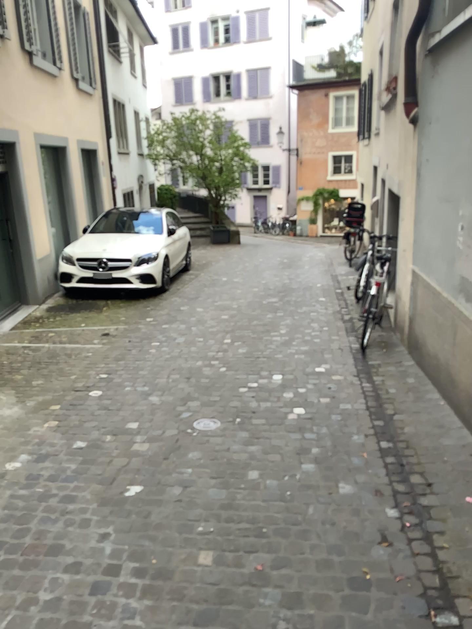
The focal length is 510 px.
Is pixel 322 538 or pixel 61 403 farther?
pixel 61 403

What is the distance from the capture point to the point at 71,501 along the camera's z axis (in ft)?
8.82

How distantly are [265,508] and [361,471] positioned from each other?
655 millimetres

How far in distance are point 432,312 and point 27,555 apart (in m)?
3.33

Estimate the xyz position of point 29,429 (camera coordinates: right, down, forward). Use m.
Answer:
(-1.43, 0.85, 3.57)

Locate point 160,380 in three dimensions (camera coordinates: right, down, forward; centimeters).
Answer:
(-66, 64, 448)

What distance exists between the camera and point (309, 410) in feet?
12.4

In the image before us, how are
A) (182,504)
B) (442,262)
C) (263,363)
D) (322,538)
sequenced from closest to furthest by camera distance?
1. (322,538)
2. (182,504)
3. (442,262)
4. (263,363)

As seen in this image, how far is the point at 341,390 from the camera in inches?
162

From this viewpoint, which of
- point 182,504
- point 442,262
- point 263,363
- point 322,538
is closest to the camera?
point 322,538

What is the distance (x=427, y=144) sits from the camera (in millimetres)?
4180

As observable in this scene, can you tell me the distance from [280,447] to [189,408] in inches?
35.8

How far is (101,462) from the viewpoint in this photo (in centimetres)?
309

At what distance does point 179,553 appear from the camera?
228cm

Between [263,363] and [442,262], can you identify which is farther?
[263,363]

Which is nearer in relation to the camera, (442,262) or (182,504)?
(182,504)

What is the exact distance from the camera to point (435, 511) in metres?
2.52

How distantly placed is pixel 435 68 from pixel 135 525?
3.78 metres

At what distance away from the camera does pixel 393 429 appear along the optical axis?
339 cm

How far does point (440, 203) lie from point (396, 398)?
1.54 metres

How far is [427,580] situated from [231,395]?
221 centimetres

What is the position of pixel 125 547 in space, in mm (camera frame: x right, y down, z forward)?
(-495, 1087, 2318)

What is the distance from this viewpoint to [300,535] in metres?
2.38
